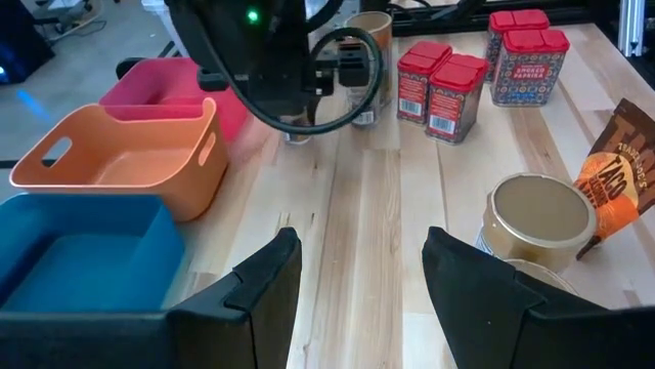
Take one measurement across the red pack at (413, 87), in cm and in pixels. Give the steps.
Actual size ≈ 9.9 cm
Endpoints: (402, 118), (430, 42)
Size in the image = √((430 - 402)² + (118 - 42)²) = 81 px
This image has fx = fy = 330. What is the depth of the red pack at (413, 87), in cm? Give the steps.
Distance = focal length × actual size / size in the image = 330 × 9.9 / 81 = 40.3 cm
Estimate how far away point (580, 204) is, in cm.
20.1
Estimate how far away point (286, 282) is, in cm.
8.1
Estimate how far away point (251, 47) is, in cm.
22.9
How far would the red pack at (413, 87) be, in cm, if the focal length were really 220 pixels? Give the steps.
Distance = focal length × actual size / size in the image = 220 × 9.9 / 81 = 26.9 cm
